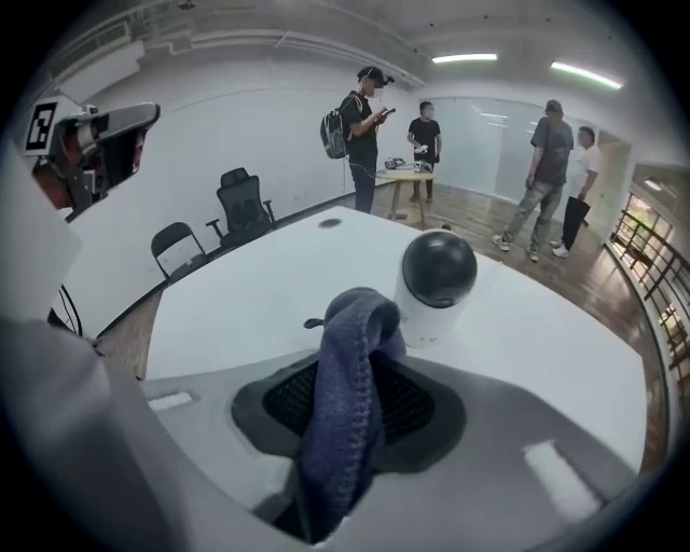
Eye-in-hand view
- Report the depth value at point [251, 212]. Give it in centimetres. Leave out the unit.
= 149
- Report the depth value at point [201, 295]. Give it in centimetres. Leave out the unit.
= 26
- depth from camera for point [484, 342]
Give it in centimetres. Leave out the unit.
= 15
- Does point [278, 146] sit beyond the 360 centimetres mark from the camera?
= No
